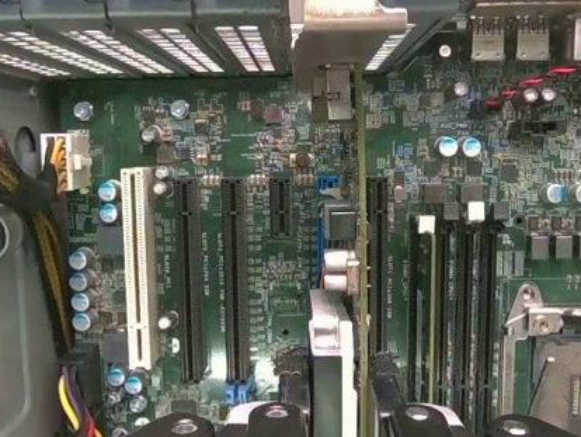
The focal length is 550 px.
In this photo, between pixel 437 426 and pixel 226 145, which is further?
pixel 226 145

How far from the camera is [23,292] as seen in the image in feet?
0.727

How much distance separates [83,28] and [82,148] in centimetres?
10.0

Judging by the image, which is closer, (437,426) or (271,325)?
(437,426)

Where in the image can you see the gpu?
(336,281)

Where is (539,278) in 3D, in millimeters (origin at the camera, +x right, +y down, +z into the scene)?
(110, 27, 241)

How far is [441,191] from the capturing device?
23.3 centimetres

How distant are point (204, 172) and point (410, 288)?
103 millimetres

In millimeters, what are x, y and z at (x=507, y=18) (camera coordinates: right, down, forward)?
(85, -78, 212)

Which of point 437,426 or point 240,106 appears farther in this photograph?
point 240,106

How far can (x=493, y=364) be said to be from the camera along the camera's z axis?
245 millimetres

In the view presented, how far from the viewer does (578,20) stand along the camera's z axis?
20.1 centimetres

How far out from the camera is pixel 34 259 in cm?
22.9

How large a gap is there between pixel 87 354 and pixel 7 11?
154 millimetres

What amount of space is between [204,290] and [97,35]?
12.7 cm

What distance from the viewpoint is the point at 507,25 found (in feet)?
0.709

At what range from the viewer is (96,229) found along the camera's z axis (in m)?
0.244

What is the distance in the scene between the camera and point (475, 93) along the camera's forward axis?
23.2cm

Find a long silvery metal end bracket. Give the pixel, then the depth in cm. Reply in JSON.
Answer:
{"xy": [340, 9], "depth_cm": 12.1}
